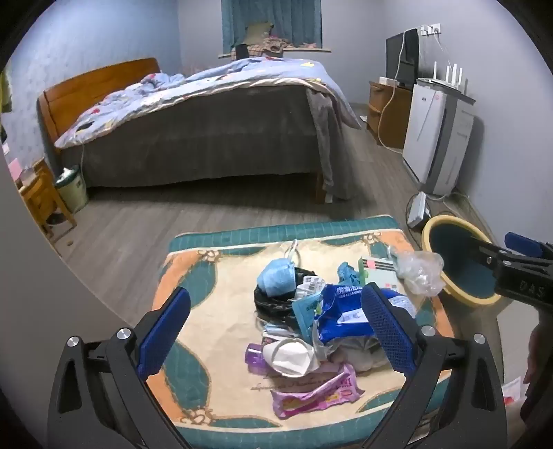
depth reading for the pink wrapper near 318,394: 0.196 meters.
viewer distance to the blue face mask near 278,276: 0.300 meters.
range the blue face mask near 278,276 to the point at 254,207: 0.619 meters.
